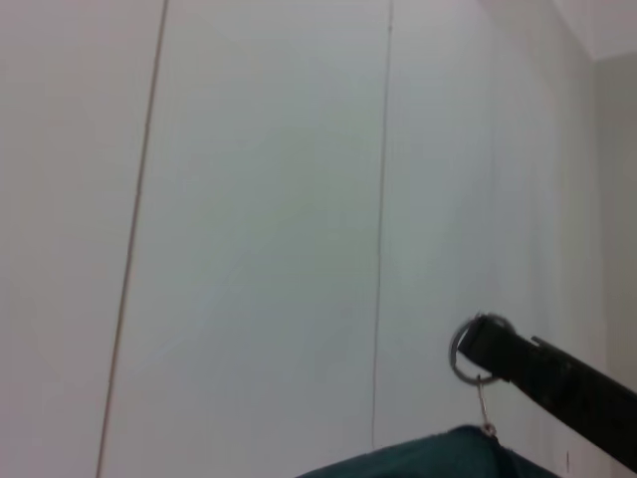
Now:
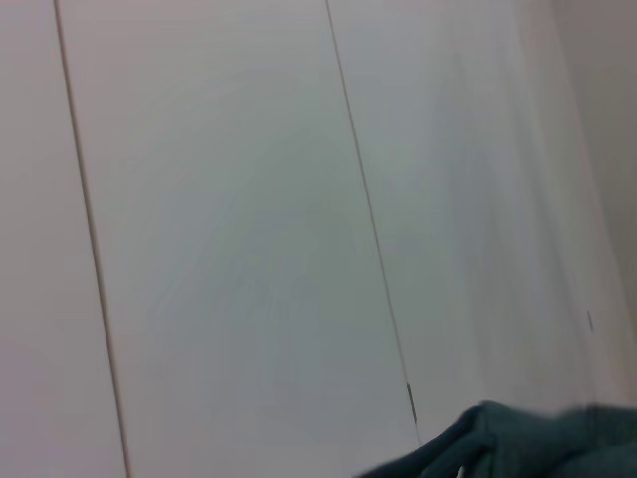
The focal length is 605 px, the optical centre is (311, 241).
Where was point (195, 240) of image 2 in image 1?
[216, 278]
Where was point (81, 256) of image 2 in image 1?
[118, 266]
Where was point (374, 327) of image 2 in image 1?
[354, 401]
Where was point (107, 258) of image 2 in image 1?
[139, 274]
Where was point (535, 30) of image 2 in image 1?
[574, 171]
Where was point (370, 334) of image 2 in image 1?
[349, 407]
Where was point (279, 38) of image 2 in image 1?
[334, 126]
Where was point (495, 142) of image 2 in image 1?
[510, 263]
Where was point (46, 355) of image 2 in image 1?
[66, 341]
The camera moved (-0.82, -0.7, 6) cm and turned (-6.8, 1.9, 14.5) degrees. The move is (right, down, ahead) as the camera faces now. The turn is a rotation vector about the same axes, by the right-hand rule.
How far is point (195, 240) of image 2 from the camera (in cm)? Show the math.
Same point in image 1: (216, 278)
Lens distortion: small
With the camera's turn undone = (216, 278) rotated by (6.8, -1.9, -14.5) degrees = (199, 232)
Shift in y = 232 - 240 = -8 px, too small to triangulate
Depth by eye ≈ 48.2 cm
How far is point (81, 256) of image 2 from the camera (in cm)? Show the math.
Same point in image 1: (118, 266)
Lens distortion: small
With the camera's turn undone = (118, 266) rotated by (6.8, -1.9, -14.5) degrees = (100, 245)
Shift in x = 100 - 81 = 19 px
Pixels from centre = 100 - 311 = -211 px
Depth = (focal length × move right - pixels from centre × move ahead) / shift = (605 × (-0.82) - (-211) × 6) / 19 = (-496.1 - (-1266)) / 19 = 769.9 / 19 = 40.5 cm
